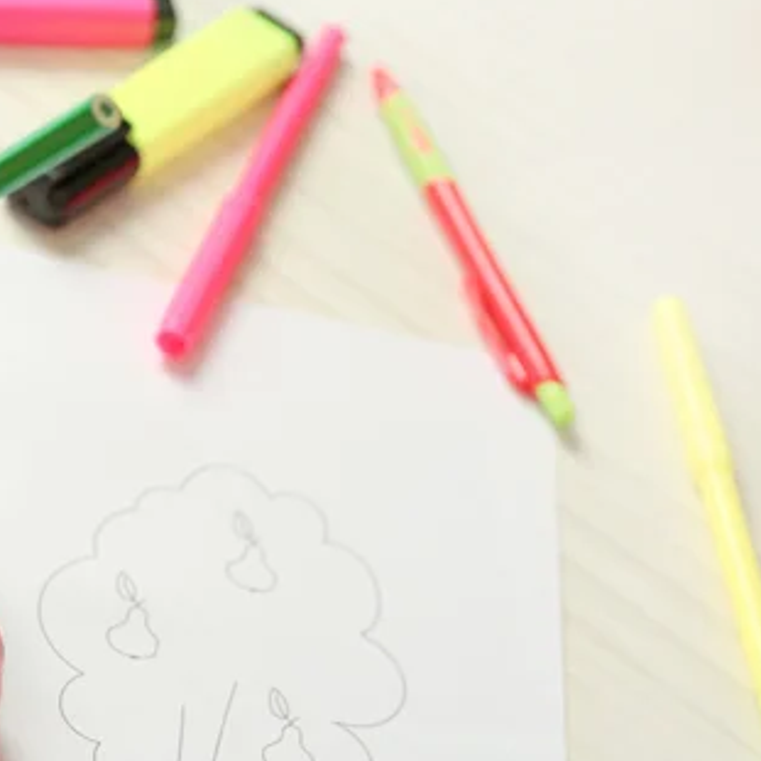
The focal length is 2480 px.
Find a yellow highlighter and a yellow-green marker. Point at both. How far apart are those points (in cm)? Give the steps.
Yellow highlighter: pixel (732, 539), depth ≈ 65.0 cm
Yellow-green marker: pixel (172, 111), depth ≈ 69.4 cm
Difference across the image ≈ 18.8 cm
Depth difference = 69.4 - 65.0 = 4.4 cm
Total distance = √(difference across the image² + depth difference²) = √(18.8² + 4.4²) = 19.3 cm
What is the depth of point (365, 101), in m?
0.726
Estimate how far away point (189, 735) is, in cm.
59.6
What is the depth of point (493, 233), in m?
0.703
